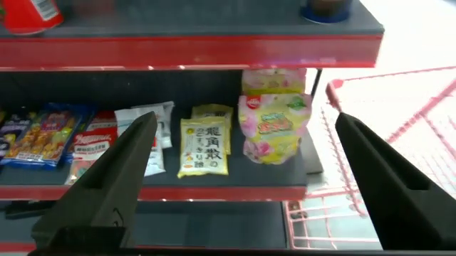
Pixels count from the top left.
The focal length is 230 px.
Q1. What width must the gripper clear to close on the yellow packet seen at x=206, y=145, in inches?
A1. 4.6 in

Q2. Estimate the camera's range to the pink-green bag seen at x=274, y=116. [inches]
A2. 21.4 in

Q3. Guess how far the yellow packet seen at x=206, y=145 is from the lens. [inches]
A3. 25.4 in

